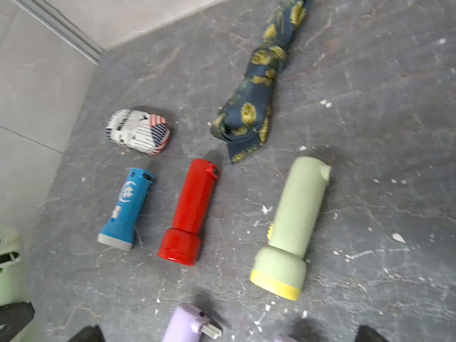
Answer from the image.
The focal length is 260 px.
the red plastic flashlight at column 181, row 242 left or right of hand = Left
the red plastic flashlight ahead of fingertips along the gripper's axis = 0.176 m
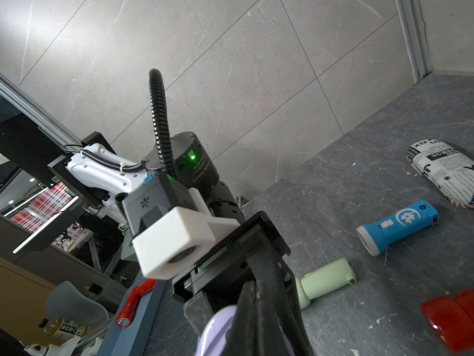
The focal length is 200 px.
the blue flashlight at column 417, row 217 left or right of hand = Right
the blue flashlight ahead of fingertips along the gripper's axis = 0.192 m
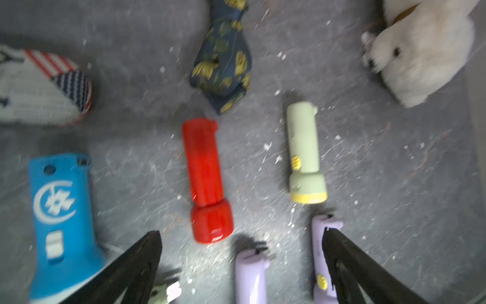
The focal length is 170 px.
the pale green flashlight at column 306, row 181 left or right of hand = Right
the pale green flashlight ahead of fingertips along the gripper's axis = 0.105 m
